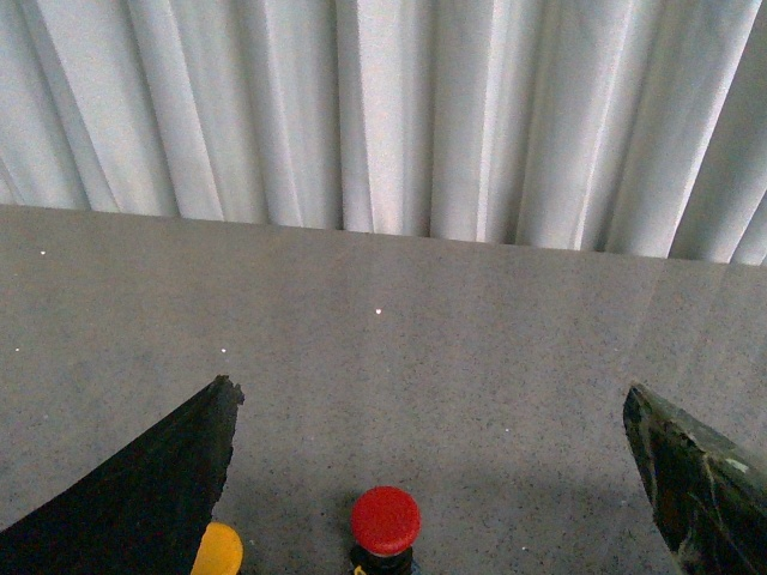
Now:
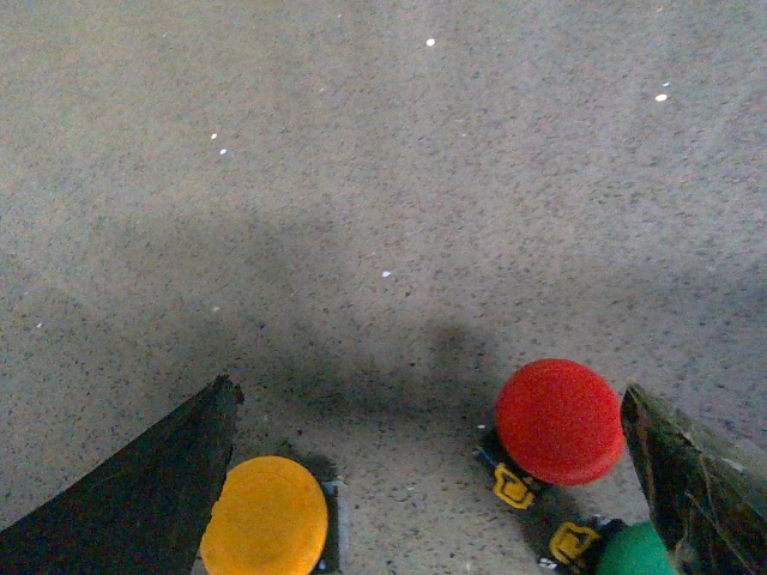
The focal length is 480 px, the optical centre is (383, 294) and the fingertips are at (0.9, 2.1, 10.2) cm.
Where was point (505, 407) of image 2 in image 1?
[356, 514]
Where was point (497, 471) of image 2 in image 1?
[355, 570]
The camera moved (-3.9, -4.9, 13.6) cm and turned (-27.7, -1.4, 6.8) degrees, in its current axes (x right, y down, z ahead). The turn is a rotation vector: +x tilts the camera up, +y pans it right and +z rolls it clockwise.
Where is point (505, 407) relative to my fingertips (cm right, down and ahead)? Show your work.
Match in image 1: (356, 514)
Lens distortion: small
Without the rotation = (356, 514) rotated by (27.7, 1.4, -6.8) degrees = (381, 269)
Disparity in y = 269 - 407 = -138 px
Pixels from centre = 269 - 294 = -25 px
Depth = (focal length * move down - pixels from centre * move ahead) / disparity = (480 * (-4.9) - (-25) * 13.6) / (-138) = (-2352 - (-340)) / (-138) = -2012 / (-138) = 14.6 cm
Right of the camera = (x - centre x) * depth / focal length = (505 - 383) * 14.6 / 480 = 3.7 cm
Down from the camera = (y - centre y) * depth / focal length = (407 - 294) * 14.6 / 480 = 3.4 cm
From the fingertips = (right, down, depth) - fingertips = (3.7, 3.4, 14.6) - (0.9, 2.1, 10.2) = (2.8, 1.3, 4.4) cm
Would the fingertips close on that exact spot? no
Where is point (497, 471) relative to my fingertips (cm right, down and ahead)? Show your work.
Match in image 1: (355, 570)
Lens distortion: small
Without the rotation = (355, 570) rotated by (27.7, 1.4, -6.8) degrees = (386, 313)
Disparity in y = 313 - 471 = -158 px
Pixels from centre = 313 - 294 = 19 px
Depth = (focal length * move down - pixels from centre * move ahead) / disparity = (480 * (-4.9) - 19 * 13.6) / (-158) = (-2352 - 258.4) / (-158) = -2610.4 / (-158) = 16.5 cm
Right of the camera = (x - centre x) * depth / focal length = (497 - 383) * 16.5 / 480 = 3.9 cm
Down from the camera = (y - centre y) * depth / focal length = (471 - 294) * 16.5 / 480 = 6.1 cm
From the fingertips = (right, down, depth) - fingertips = (3.9, 6.1, 16.5) - (0.9, 2.1, 10.2) = (3.0, 4.0, 6.3) cm
Would the fingertips close on that exact spot? no
